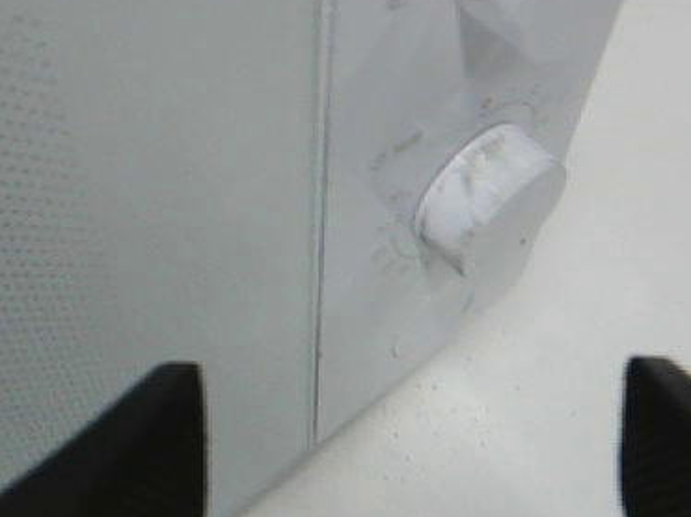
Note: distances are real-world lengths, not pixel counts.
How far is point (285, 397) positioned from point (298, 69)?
0.114m

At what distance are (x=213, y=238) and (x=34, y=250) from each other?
0.040 m

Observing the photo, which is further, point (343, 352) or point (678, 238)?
point (678, 238)

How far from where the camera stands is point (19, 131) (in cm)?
12.6

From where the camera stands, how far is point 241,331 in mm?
208

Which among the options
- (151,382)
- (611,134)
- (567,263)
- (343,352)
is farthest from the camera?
(611,134)

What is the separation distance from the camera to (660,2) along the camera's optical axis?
18.02 inches

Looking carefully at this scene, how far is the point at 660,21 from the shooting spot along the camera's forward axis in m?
0.448

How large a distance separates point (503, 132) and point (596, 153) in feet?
0.564

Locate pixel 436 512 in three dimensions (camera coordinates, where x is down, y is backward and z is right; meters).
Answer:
(0.080, -0.296, 0.029)

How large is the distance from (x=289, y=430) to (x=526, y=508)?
0.276 feet

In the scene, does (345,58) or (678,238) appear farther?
(678,238)

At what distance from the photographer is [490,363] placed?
1.081 ft

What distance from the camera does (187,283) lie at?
0.588 ft

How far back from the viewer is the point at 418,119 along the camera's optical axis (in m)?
0.206

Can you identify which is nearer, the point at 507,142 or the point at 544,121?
the point at 507,142

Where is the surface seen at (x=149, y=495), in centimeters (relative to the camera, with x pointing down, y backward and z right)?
(2.5, -10.2, -2.1)

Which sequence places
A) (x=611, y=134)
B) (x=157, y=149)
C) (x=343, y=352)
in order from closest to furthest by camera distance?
(x=157, y=149) → (x=343, y=352) → (x=611, y=134)

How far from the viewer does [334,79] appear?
0.171m

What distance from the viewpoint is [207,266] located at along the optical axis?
181mm

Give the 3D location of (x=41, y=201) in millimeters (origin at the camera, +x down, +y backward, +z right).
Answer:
(-8, -138, -44)

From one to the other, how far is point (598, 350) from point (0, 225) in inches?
9.72

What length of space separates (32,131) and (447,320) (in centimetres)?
20.8
